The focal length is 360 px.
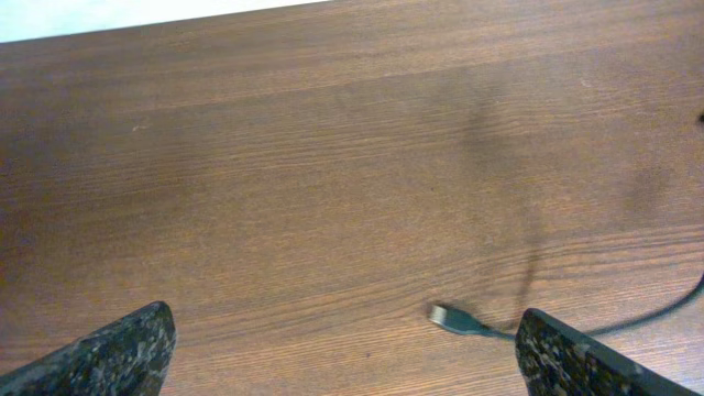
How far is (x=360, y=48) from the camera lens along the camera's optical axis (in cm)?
45.8

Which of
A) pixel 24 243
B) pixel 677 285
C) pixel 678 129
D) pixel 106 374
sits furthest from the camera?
pixel 678 129

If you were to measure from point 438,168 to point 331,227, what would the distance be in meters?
0.132

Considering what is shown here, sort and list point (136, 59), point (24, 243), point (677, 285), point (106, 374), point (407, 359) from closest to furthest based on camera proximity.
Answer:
1. point (106, 374)
2. point (407, 359)
3. point (677, 285)
4. point (24, 243)
5. point (136, 59)

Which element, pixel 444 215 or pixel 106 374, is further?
pixel 444 215

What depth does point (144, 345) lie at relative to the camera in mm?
81

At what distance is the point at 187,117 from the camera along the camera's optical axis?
422 mm

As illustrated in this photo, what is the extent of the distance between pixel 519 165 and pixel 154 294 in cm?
39.6

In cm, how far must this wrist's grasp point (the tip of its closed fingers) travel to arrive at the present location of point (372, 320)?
24.5

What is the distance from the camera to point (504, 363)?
31.0cm

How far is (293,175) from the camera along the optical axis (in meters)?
0.389

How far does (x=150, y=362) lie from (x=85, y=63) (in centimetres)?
52.6

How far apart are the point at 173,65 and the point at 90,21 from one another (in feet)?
0.428

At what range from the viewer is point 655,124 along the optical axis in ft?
1.329

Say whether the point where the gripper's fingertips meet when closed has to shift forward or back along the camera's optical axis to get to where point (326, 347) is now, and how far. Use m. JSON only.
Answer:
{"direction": "forward", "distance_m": 0.224}

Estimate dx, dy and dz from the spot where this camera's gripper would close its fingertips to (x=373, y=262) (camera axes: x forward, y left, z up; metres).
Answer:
(0.254, -0.021, -0.028)

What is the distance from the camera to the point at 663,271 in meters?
0.339

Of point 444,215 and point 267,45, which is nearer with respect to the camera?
point 444,215

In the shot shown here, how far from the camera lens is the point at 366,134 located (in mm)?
407

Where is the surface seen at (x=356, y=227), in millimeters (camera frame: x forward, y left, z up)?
(363, -4, -29)

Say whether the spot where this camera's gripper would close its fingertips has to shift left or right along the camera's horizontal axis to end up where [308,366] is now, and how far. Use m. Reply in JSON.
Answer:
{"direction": "left", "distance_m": 0.038}

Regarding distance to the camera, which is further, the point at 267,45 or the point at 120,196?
the point at 267,45

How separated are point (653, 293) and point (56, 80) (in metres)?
0.710

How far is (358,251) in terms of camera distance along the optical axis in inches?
13.91

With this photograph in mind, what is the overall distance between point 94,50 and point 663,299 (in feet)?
2.327

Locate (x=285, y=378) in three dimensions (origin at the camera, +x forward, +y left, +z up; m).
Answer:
(0.309, 0.059, -0.157)

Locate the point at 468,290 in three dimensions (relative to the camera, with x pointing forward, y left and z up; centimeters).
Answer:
(33.6, -10.9, -8.7)
